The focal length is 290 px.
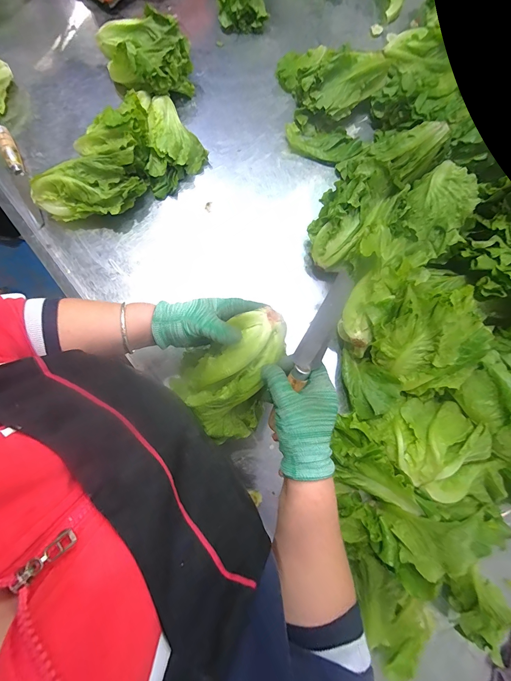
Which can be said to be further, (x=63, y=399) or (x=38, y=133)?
(x=38, y=133)

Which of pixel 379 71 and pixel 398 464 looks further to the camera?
pixel 379 71

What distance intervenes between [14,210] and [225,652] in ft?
2.04

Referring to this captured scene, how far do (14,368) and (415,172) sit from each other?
0.57 meters

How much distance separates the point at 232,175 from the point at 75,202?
0.888ft

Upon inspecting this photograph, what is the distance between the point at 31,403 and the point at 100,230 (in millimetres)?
386

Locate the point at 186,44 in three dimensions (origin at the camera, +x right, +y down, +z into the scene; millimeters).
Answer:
(-128, -541, 477)

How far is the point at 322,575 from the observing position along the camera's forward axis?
282mm

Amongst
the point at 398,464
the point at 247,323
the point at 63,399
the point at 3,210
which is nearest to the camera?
the point at 63,399

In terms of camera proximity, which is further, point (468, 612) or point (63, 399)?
point (468, 612)

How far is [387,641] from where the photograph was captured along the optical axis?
440 mm

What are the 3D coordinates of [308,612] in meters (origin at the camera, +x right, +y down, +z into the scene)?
(0.042, 0.221, 0.270)

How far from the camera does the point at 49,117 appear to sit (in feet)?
1.65

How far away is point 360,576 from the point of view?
1.447ft

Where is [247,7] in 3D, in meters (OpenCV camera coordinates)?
(-0.018, -0.682, 0.531)

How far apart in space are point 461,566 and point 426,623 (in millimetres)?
162

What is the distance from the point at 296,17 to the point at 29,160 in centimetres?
63.4

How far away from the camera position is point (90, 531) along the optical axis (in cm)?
19.2

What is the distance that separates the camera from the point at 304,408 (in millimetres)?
299

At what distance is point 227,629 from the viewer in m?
0.20

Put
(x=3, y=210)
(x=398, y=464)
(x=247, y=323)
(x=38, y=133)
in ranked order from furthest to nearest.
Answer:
1. (x=38, y=133)
2. (x=3, y=210)
3. (x=398, y=464)
4. (x=247, y=323)

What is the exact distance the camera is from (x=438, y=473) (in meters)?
0.41

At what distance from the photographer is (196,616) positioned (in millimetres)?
191
